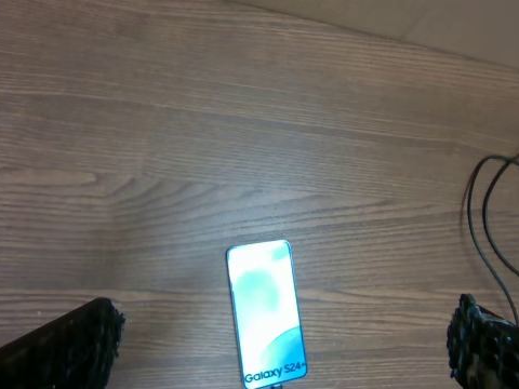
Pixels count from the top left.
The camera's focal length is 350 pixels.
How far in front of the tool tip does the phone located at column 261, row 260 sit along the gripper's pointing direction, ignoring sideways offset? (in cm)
Approx. 26.5 cm.
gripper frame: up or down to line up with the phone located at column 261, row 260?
Down.
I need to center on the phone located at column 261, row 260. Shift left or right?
Left.
